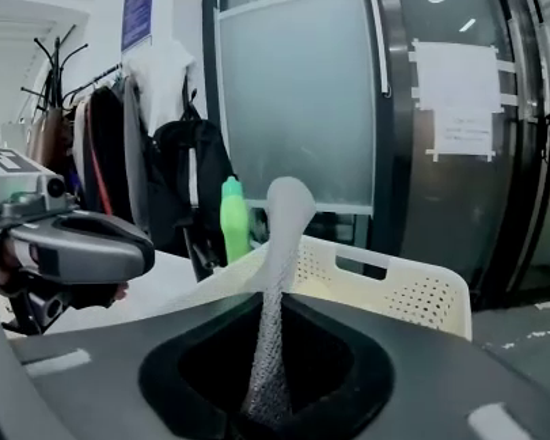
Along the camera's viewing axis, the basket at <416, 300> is 218 millimeters out.
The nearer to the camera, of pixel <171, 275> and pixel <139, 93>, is pixel <171, 275>.
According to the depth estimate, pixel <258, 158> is 1178 millimeters from the camera.
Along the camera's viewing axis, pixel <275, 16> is 808 millimeters out.
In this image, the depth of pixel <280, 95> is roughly 990 millimeters.
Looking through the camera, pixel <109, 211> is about 747 millimeters away.
